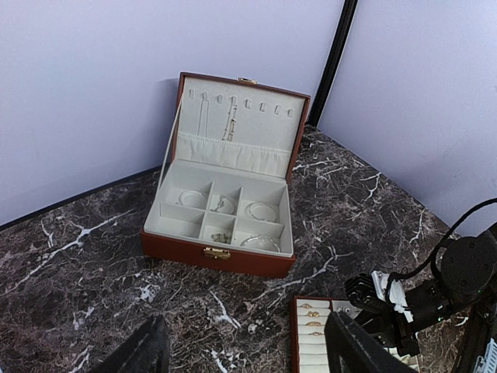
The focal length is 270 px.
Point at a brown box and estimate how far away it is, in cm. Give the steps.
Position in the image: (220, 213)
Edge pixels: (214, 268), (245, 79)
Apparent size = √((245 − 214)² + (268 − 79)²) = 192 px
True size ≈ 31.7 cm
Depth = focal length × true size ÷ apparent size = 270 × 31.7 ÷ 192 = 44.6 cm
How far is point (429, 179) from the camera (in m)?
0.670
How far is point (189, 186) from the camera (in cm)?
51.5
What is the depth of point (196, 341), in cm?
31.3
